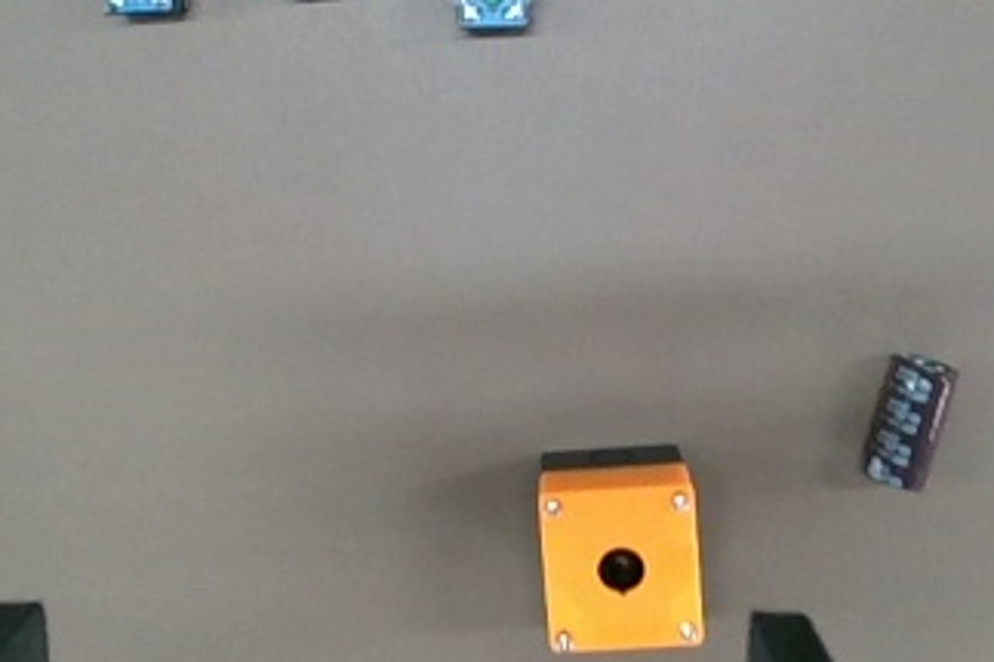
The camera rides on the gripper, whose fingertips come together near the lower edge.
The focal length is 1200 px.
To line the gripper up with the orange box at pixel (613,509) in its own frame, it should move 2.9 inches right and 4.9 inches down.
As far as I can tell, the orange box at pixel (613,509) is 21.7 inches from the camera.
